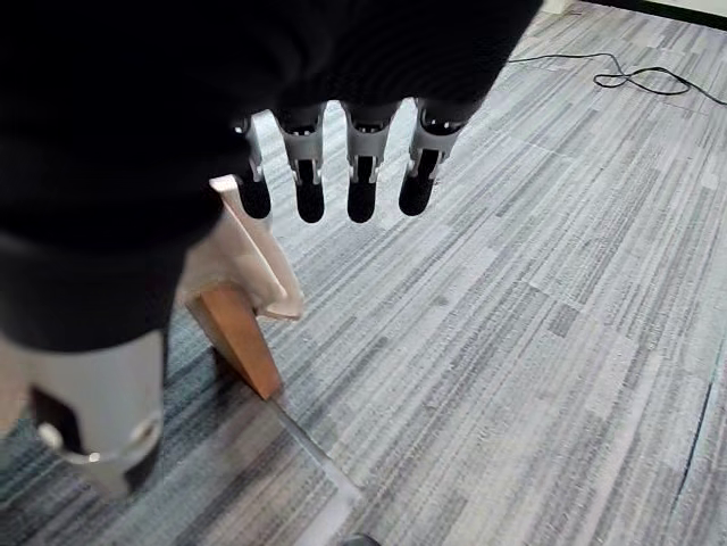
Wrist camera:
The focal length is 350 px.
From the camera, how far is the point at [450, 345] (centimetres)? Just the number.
57.5
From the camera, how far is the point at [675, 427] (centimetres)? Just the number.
49.4
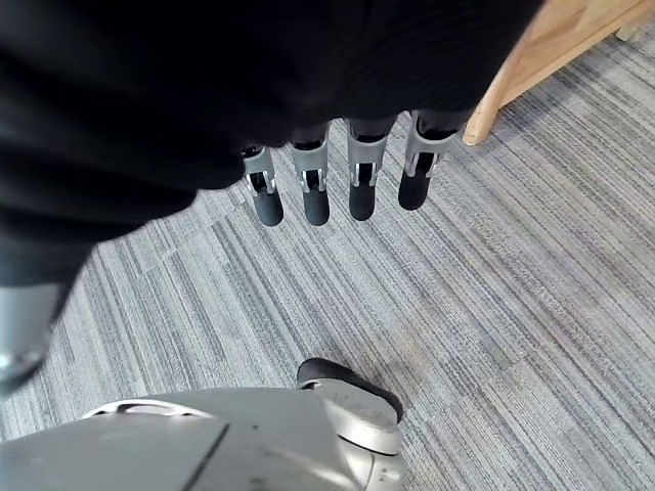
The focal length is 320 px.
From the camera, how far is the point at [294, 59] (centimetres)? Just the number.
5.6
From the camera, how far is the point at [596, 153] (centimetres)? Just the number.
58.2
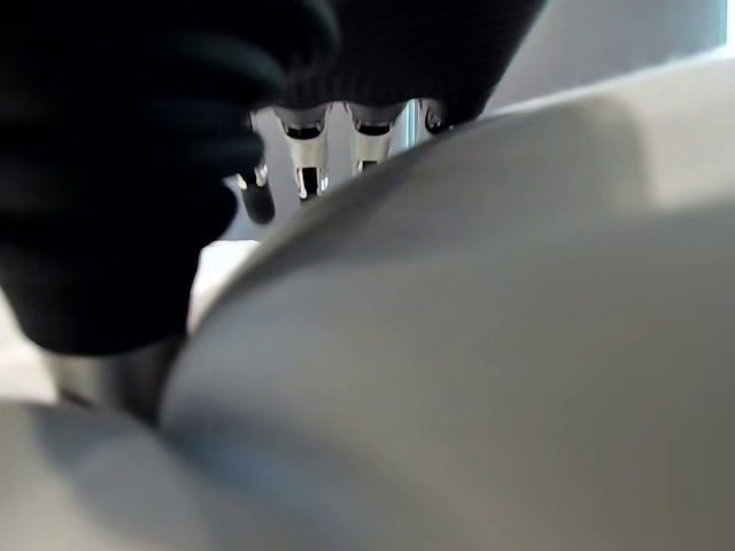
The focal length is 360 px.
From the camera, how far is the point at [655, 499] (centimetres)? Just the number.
5.5
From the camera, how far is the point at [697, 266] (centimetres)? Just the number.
6.4
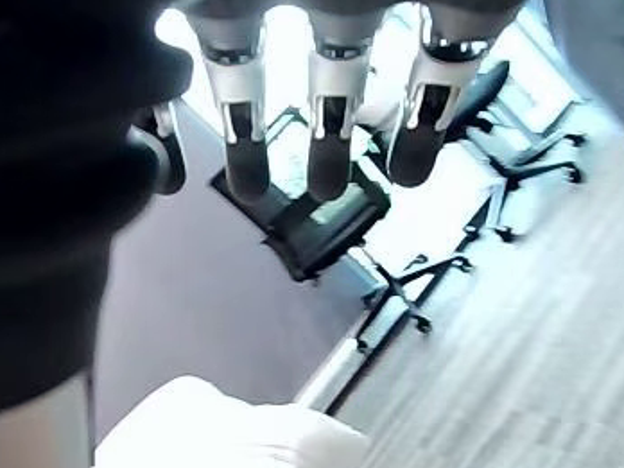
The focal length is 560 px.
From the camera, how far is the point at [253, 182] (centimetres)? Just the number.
19.2
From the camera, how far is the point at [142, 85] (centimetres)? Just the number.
6.6
